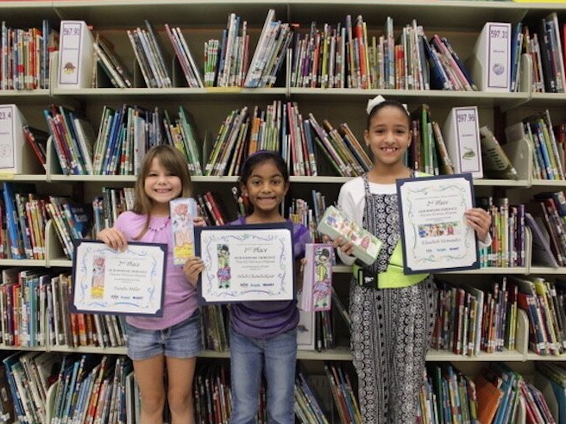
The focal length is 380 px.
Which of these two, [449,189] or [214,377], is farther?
[214,377]

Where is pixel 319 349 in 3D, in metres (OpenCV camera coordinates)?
(0.18, 0.69, 1.92)

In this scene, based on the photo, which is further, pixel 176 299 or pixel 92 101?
pixel 92 101

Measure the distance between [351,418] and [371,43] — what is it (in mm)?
1881

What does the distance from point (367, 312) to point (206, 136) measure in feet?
3.81

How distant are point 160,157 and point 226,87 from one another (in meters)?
0.48

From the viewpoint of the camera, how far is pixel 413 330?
60.9 inches

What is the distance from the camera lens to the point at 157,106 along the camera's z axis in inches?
85.6

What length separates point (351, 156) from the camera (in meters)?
1.89

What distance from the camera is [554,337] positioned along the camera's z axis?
1917mm

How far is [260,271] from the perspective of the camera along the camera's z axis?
1.53 m

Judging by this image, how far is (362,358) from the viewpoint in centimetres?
159

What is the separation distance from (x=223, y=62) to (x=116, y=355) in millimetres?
1630

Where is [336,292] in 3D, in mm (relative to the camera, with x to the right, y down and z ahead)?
(307, 461, 2200)

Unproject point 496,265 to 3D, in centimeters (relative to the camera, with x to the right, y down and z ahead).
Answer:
(105, 26, 191)

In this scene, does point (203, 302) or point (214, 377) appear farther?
point (214, 377)

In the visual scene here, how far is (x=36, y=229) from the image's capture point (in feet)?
6.26

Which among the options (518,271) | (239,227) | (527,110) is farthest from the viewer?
(527,110)

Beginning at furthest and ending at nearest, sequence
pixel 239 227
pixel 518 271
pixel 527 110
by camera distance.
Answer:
pixel 527 110 > pixel 518 271 > pixel 239 227

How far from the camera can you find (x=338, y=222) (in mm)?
1462

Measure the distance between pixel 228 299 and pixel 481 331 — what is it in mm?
1284

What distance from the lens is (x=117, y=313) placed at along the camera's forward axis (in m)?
1.57

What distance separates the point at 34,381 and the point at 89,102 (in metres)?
1.53
